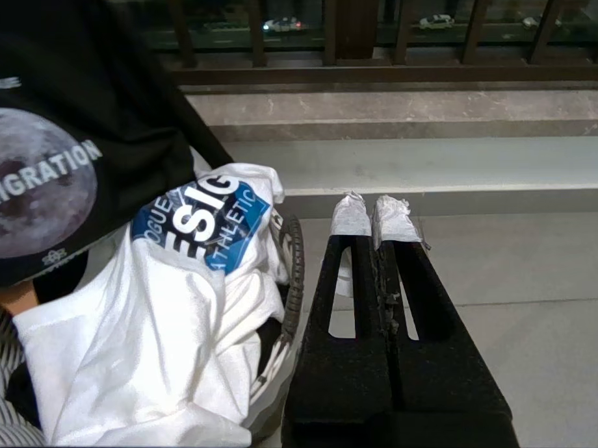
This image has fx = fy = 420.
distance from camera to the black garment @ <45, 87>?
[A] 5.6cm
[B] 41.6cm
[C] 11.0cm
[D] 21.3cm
B
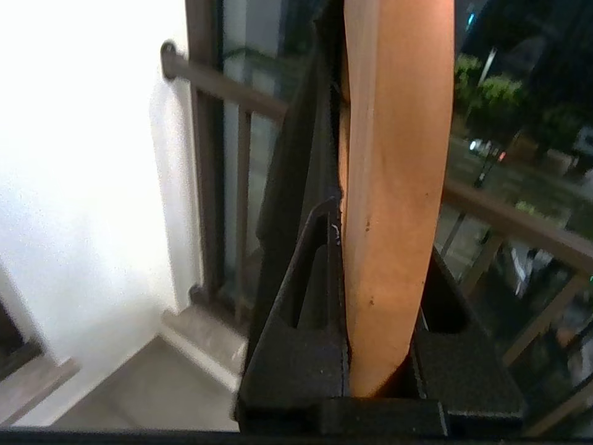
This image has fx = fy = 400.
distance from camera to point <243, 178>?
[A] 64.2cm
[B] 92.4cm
B
